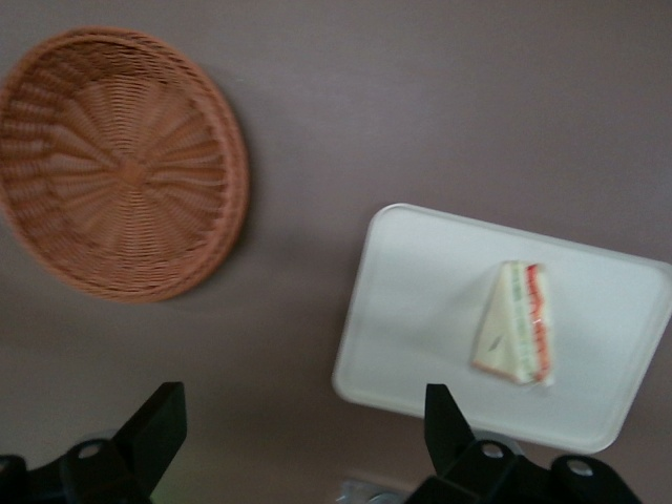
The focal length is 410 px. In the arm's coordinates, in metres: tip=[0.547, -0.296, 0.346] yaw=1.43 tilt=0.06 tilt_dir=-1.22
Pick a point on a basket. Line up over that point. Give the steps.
Basket: at (116, 158)
Spot straight below the gripper: (343, 245)
Error right in the picture ≈ -0.267 m
Error up in the picture ≈ 0.107 m
Picture right, in the arm's axes = (cos(yaw), sin(yaw)) = (cos(1.43), sin(1.43)) = (0.140, 0.990)
Picture up, in the arm's axes = (-sin(yaw), cos(yaw)) = (-0.990, 0.140)
Move = error right · picture right + error up · picture up = -0.267 · (0.140, 0.990) + 0.107 · (-0.990, 0.140) = (-0.143, -0.249) m
New position = tip + move = (0.547, -0.296) + (-0.143, -0.249) = (0.404, -0.545) m
Distance to move = √((-0.143)² + (-0.249)²) = 0.287 m
Lined up before moving (within 0.02 m)? 0.287 ≥ 0.02, so no
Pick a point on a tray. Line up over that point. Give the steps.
Tray: at (419, 316)
Spot straight below the gripper: (343, 245)
Error right in the picture ≈ 0.096 m
Error up in the picture ≈ -0.090 m
Picture right, in the arm's axes = (cos(yaw), sin(yaw)) = (cos(1.43), sin(1.43)) = (0.140, 0.990)
Picture up, in the arm's axes = (-sin(yaw), cos(yaw)) = (-0.990, 0.140)
Move = error right · picture right + error up · picture up = 0.096 · (0.140, 0.990) + (-0.090) · (-0.990, 0.140) = (0.103, 0.082) m
New position = tip + move = (0.547, -0.296) + (0.103, 0.082) = (0.650, -0.214) m
Distance to move = √(0.103² + 0.082²) = 0.132 m
Lined up before moving (within 0.02 m)? 0.132 ≥ 0.02, so no
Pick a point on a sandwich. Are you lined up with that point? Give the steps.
Sandwich: at (515, 327)
Spot straight below the gripper: (343, 245)
Error right in the picture ≈ 0.196 m
Error up in the picture ≈ -0.084 m
Picture right, in the arm's axes = (cos(yaw), sin(yaw)) = (cos(1.43), sin(1.43)) = (0.140, 0.990)
Picture up, in the arm's axes = (-sin(yaw), cos(yaw)) = (-0.990, 0.140)
Move = error right · picture right + error up · picture up = 0.196 · (0.140, 0.990) + (-0.084) · (-0.990, 0.140) = (0.111, 0.182) m
New position = tip + move = (0.547, -0.296) + (0.111, 0.182) = (0.658, -0.114) m
Distance to move = √(0.111² + 0.182²) = 0.213 m
Lined up (within 0.02 m)? 0.213 ≥ 0.02, so no
